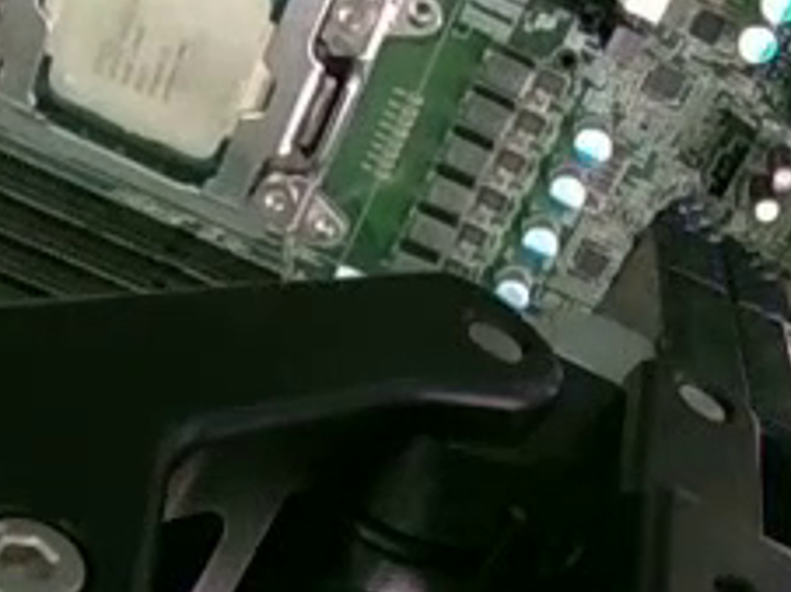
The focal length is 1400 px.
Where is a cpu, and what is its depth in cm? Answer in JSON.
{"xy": [162, 33], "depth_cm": 28.9}
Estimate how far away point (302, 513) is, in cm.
10.6
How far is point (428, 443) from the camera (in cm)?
10.5
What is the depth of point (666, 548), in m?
0.092
